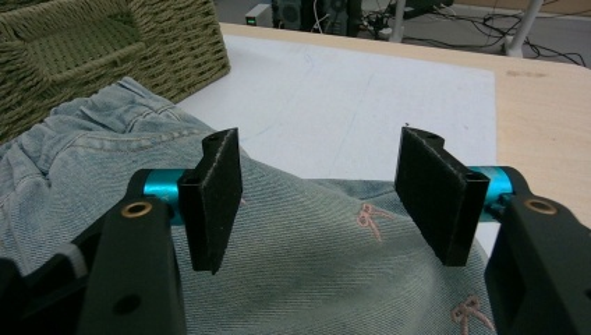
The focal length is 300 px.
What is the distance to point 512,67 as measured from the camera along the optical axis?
365mm

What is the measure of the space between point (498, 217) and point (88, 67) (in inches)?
11.78

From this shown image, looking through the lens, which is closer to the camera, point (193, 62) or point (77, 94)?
point (77, 94)

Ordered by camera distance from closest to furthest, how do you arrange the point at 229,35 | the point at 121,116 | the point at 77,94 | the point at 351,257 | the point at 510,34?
the point at 351,257 → the point at 121,116 → the point at 77,94 → the point at 229,35 → the point at 510,34

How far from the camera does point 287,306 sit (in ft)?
0.437

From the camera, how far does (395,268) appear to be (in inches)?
5.18

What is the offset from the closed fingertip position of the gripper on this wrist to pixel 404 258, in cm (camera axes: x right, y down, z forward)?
(4.0, 3.4, 2.2)

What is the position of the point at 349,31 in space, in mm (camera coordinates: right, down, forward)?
(298, -750, 1673)

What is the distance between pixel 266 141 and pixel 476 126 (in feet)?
0.629

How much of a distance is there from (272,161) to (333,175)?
54 millimetres

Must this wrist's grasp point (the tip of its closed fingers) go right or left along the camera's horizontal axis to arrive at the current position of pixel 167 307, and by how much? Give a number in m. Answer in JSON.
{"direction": "left", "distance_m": 0.029}

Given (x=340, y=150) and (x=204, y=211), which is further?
(x=340, y=150)

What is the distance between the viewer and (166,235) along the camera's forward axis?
6.2cm

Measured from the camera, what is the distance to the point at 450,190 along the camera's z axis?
0.257 feet

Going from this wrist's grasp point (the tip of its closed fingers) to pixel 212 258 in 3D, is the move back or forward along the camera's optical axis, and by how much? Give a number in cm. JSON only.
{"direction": "back", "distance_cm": 3.4}

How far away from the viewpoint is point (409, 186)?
0.099 metres

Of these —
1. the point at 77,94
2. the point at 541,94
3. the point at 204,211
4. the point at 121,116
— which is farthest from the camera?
the point at 541,94

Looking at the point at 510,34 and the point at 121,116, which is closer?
the point at 121,116

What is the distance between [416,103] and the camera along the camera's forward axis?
0.996 feet

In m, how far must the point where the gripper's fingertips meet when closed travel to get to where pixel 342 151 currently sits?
0.155

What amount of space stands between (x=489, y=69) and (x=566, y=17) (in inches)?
85.79

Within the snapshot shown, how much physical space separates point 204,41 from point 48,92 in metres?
0.151

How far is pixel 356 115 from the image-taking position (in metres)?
0.296

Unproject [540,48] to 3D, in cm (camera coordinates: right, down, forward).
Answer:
(130.0, -63.1, 159.7)

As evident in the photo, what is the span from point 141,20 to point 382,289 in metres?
0.286

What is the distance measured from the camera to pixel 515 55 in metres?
1.454

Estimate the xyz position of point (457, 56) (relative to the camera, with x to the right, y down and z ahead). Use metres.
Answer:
(0.206, -0.140, 0.382)
